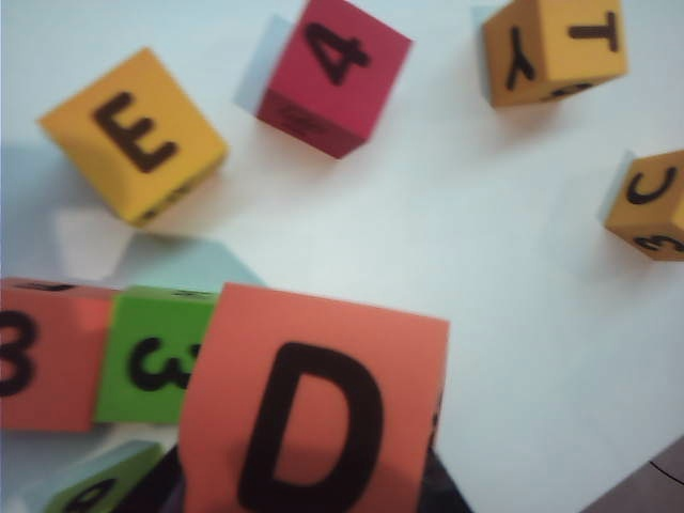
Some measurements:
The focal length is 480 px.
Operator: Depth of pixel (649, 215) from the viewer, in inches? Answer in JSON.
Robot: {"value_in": 11.2}
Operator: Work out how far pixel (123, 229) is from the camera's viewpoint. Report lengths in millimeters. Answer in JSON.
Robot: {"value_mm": 234}
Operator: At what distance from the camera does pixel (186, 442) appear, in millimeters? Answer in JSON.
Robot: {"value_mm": 89}
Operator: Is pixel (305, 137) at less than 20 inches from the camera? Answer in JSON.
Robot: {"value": true}
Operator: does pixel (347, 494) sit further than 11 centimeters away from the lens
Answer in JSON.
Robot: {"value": false}
